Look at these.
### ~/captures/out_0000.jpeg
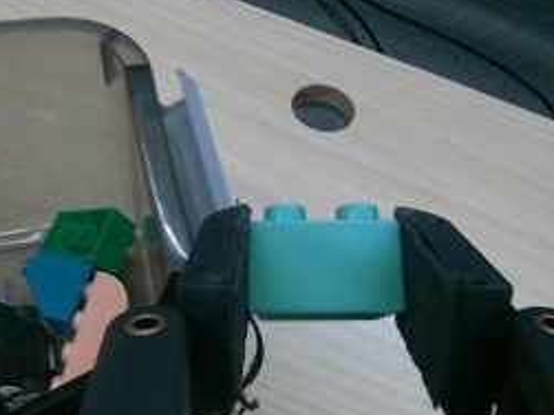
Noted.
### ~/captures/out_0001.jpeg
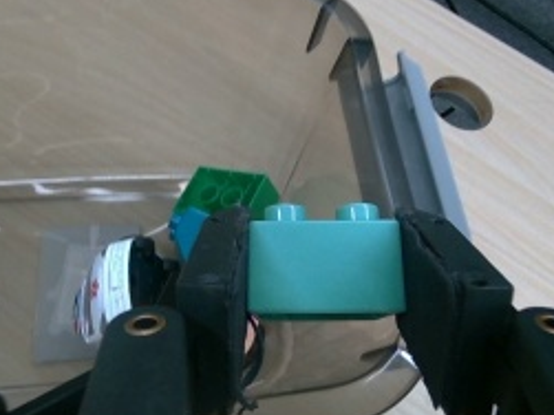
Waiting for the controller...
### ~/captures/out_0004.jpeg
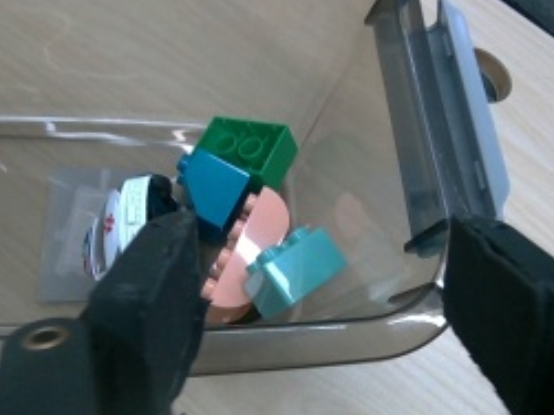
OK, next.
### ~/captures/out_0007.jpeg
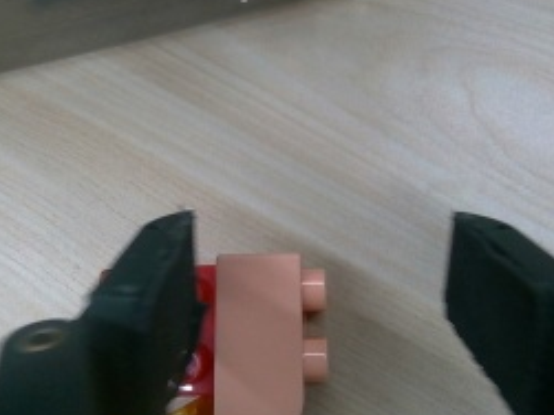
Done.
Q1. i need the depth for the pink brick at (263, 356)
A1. 10.9 cm

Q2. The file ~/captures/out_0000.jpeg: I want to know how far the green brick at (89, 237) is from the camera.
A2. 25.6 cm

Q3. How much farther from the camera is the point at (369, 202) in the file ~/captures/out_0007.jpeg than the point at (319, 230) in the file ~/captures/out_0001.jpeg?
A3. 4.4 cm

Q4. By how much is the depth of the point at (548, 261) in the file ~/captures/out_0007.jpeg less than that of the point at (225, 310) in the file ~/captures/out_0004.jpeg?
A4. 13.3 cm

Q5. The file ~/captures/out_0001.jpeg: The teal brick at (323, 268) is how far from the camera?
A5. 9.4 cm

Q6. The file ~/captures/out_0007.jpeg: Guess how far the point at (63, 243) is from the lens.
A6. 14.8 cm

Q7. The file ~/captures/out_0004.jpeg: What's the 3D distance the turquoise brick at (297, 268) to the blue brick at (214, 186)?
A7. 6.3 cm

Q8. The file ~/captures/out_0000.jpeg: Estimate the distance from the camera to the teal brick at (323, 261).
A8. 9.4 cm

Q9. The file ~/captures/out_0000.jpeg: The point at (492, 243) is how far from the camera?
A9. 32.3 cm

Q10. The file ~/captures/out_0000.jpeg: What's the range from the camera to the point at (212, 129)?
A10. 34.8 cm

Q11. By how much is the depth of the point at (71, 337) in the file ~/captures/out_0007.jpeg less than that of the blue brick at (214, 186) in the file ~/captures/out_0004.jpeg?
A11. 16.2 cm

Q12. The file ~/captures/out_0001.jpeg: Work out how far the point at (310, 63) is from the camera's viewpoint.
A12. 20.4 cm

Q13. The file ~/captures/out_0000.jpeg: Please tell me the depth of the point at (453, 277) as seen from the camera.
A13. 7.4 cm

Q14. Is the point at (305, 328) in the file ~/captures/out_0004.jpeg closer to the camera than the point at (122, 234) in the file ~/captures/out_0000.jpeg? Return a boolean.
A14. True

